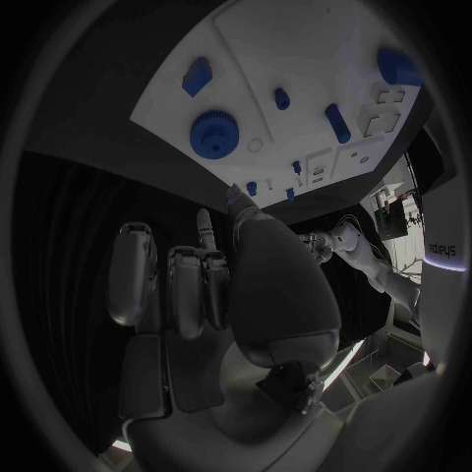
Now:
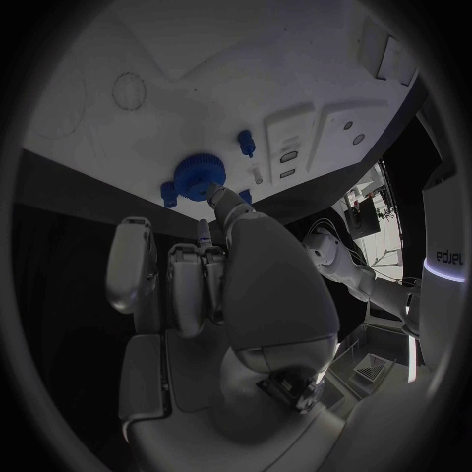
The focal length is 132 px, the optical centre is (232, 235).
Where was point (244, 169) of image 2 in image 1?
[292, 177]
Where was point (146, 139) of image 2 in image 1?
[252, 161]
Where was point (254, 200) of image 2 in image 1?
[295, 194]
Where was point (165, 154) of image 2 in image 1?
[257, 169]
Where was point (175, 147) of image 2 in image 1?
[263, 166]
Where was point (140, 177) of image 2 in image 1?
[239, 177]
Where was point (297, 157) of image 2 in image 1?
[323, 172]
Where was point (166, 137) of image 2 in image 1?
[261, 162]
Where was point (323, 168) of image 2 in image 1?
[342, 176]
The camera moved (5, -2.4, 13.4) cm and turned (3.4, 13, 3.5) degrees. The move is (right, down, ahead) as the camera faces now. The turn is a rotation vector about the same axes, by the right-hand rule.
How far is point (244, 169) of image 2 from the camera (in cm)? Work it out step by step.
In image 1: (292, 177)
Lens distortion: too large to triangulate
Depth ≈ 16.8 cm
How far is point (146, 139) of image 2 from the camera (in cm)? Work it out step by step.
In image 1: (252, 161)
Lens distortion: too large to triangulate
Depth ≈ 8.3 cm
